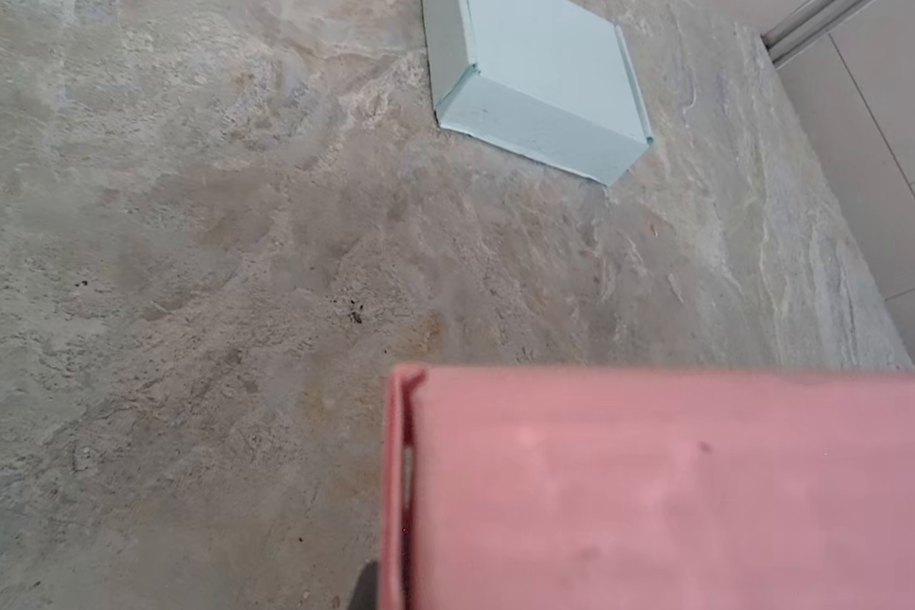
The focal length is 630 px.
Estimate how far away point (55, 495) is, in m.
0.206
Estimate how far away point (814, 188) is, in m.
0.656
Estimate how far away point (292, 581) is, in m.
0.232
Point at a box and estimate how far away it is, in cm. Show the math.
Pixel: (532, 78)
Edge pixels: (424, 20), (652, 141)
Apparent size = √((652 − 424)² + (141 − 20)²) = 258 px
Physical size ≈ 17.1 cm
Distance = focal length × physical size / apparent size = 630 × 17.1 / 258 = 41.8 cm
